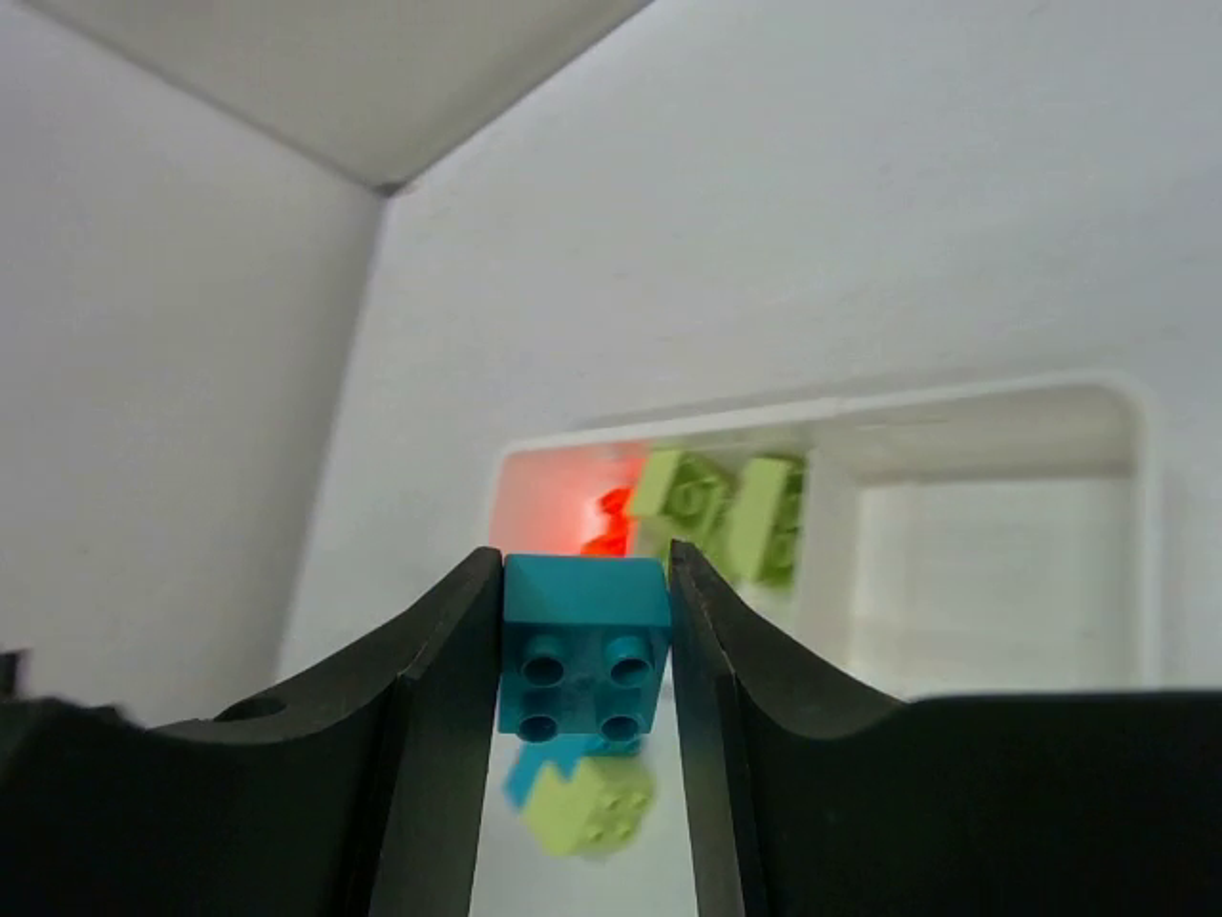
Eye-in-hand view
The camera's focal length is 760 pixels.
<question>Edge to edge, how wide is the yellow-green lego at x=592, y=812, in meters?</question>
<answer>Around 0.040 m, I'd say.</answer>
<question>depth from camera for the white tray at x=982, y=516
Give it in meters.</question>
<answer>I'd estimate 0.259 m.</answer>
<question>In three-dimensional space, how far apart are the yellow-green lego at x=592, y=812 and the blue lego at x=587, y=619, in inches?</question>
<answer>approx 9.0 in</answer>
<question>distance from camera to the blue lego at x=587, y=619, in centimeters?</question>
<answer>Around 12.6 cm.</answer>
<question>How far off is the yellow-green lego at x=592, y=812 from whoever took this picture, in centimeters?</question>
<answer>That's 31.9 cm.</answer>
